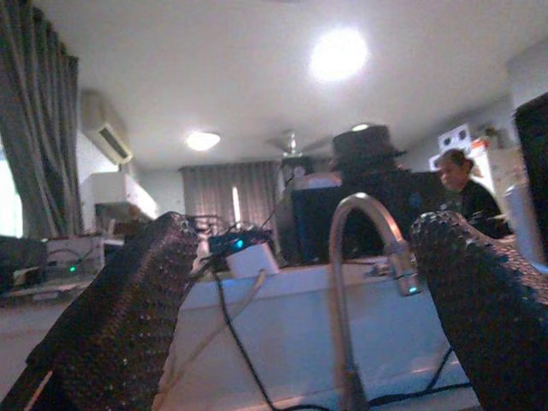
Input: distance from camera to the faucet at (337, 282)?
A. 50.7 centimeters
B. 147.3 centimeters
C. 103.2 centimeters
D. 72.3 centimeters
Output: A
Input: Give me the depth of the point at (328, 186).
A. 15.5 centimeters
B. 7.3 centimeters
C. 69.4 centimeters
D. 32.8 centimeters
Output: C
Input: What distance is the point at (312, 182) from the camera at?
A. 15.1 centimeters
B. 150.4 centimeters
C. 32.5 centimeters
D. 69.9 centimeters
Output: D
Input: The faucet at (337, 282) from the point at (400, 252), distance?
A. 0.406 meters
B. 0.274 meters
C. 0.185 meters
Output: C
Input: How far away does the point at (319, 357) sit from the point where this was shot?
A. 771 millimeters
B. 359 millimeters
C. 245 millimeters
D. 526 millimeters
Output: D
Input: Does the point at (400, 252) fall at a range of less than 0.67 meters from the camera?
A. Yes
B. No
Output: A
